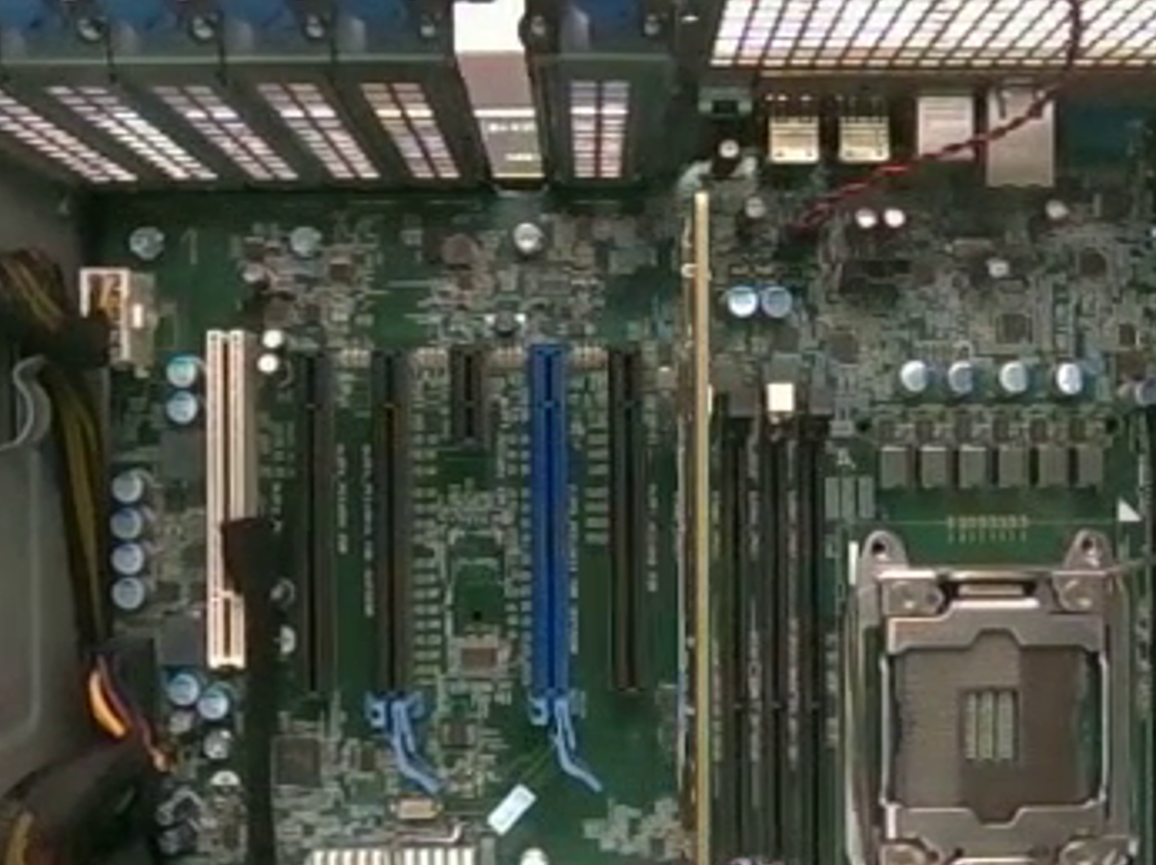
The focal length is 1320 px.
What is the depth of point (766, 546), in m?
0.346
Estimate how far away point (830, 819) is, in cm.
34.7
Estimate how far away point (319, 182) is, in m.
0.339
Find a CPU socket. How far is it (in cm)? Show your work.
Pixel: (990, 736)
Opposite edges: (846, 725), (1130, 719)
Span in the image = sqrt((1130 - 846)**2 + (725 - 719)**2) = 284 px
Real span ~ 7.6 cm
Depth = focal length * real span / span in the image = 1320 * 7.6 / 284 = 35.3 cm
